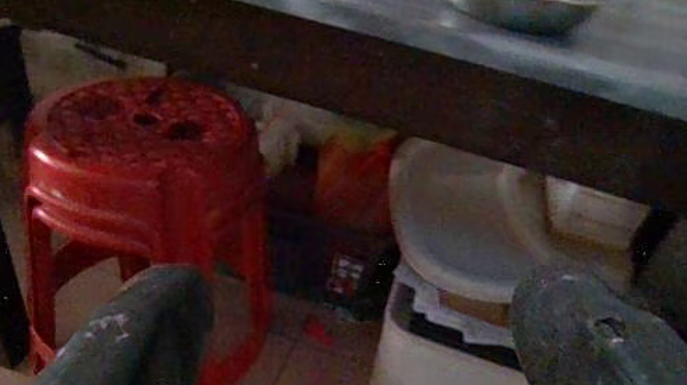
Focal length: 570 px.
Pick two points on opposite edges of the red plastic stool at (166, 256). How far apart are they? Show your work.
Real size ≈ 35.0 cm
Edges: (30, 265), (267, 251)
Size in the image = √((267 - 30)² + (265 - 251)²) = 237 px
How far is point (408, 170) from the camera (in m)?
0.900
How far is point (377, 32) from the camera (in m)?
0.398
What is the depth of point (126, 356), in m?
0.068
